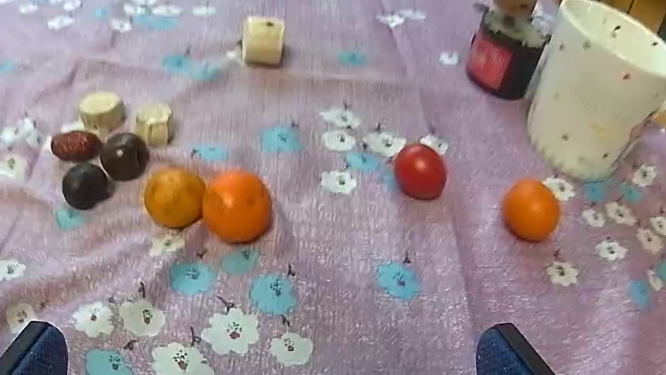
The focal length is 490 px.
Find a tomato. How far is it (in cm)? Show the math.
Location: (421, 170)
Endpoints: (419, 142), (419, 200)
Span in pixels = 200 - 142 = 58 px
Real span ≈ 3.2 cm
Depth = focal length · real span / span in pixels = 490 · 3.2 / 58 = 27.0 cm
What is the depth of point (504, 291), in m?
0.233
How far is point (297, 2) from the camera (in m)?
0.444
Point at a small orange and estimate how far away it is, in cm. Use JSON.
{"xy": [531, 209], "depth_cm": 24.3}
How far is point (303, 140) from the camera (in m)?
0.304
